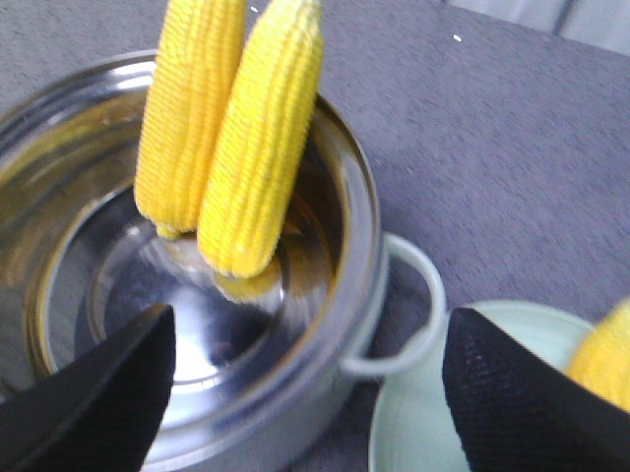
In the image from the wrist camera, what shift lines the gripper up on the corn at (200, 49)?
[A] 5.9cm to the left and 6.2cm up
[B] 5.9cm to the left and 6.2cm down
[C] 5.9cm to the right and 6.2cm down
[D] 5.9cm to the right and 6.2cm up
[A] 5.9cm to the left and 6.2cm up
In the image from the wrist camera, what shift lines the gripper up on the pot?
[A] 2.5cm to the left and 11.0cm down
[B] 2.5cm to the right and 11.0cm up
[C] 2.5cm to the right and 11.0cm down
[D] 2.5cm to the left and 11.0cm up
[A] 2.5cm to the left and 11.0cm down
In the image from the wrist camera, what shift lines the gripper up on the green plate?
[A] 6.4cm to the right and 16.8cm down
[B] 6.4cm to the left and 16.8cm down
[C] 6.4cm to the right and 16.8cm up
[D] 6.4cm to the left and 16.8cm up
[A] 6.4cm to the right and 16.8cm down
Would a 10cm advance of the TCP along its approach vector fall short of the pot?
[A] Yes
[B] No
[A] Yes
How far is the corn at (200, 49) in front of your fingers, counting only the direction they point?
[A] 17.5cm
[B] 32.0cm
[A] 17.5cm
